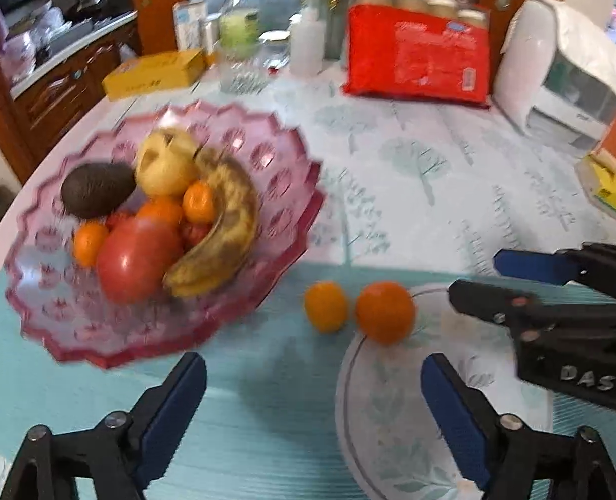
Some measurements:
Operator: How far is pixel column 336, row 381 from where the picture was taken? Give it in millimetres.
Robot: 204 millimetres
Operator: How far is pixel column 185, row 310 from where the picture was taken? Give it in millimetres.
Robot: 196 millimetres
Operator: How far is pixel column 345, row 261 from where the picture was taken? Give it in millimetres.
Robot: 264 millimetres
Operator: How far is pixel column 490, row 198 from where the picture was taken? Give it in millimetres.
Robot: 334 millimetres
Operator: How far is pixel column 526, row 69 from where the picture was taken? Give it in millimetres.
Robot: 387 millimetres
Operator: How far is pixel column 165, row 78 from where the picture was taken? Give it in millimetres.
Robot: 445 millimetres
